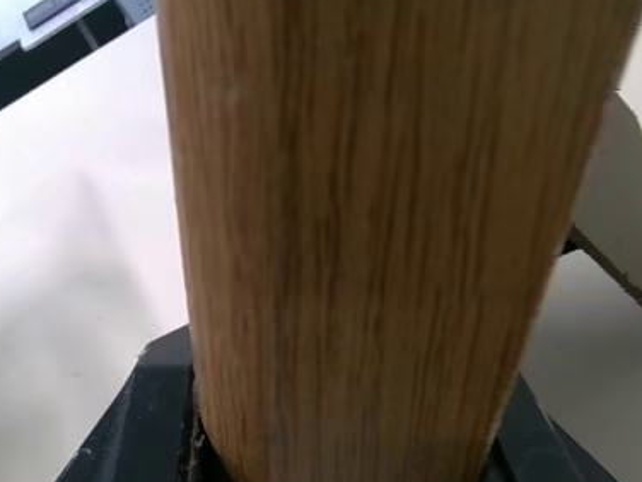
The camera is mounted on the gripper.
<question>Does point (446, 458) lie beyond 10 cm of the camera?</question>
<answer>no</answer>
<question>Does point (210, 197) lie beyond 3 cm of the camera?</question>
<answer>yes</answer>
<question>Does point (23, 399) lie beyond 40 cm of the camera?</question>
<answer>no</answer>
